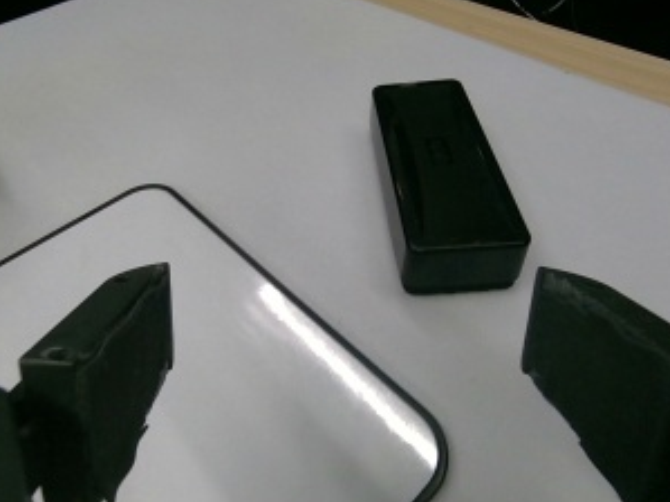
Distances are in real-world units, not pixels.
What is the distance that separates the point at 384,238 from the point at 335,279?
3.3cm

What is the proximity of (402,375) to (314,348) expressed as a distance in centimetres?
3.5

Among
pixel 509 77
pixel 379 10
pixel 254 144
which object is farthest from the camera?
pixel 379 10

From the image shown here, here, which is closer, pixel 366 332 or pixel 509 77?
pixel 366 332

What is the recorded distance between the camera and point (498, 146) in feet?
0.903

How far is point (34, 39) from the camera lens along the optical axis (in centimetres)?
40.0

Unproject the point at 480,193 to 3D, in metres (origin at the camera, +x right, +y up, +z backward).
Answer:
(0.061, 0.024, -0.211)

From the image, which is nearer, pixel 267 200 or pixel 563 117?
pixel 267 200

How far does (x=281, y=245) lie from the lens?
0.232 m

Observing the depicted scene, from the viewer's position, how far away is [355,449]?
166mm

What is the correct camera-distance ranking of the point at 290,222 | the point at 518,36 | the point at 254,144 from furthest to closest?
1. the point at 518,36
2. the point at 254,144
3. the point at 290,222

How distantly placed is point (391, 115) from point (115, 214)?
151 mm

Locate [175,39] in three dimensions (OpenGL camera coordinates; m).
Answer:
(-0.128, 0.171, -0.384)

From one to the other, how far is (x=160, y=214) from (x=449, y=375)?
0.160 meters

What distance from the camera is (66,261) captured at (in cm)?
22.7

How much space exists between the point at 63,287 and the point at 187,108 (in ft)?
0.497

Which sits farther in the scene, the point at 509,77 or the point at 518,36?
the point at 518,36

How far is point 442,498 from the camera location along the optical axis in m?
0.158

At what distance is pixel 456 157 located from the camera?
0.227 metres

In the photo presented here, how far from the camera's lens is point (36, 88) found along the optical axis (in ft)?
1.131

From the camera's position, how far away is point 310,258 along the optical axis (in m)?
0.226

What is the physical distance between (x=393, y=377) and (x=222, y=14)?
35.3 cm

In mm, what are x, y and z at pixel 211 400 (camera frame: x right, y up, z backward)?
(-46, -56, -178)
